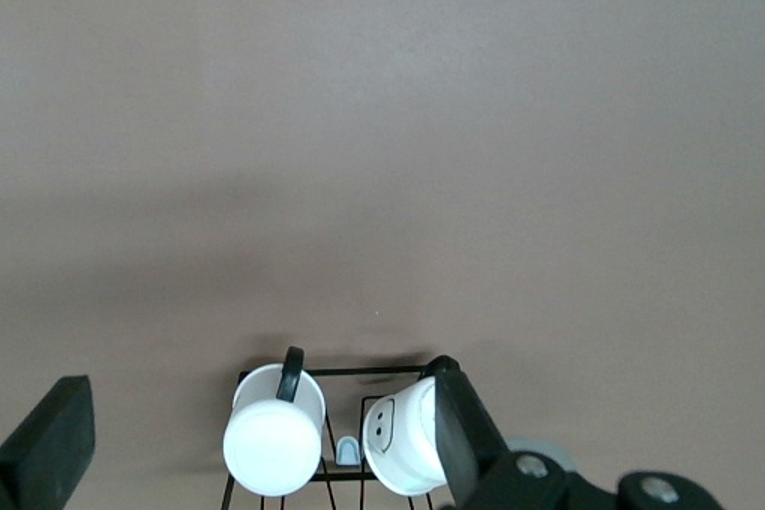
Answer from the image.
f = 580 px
Edge to edge, how wide is the cup at column 275, row 428?
A: 137 mm B: 46 mm C: 27 mm D: 80 mm
Answer:
D
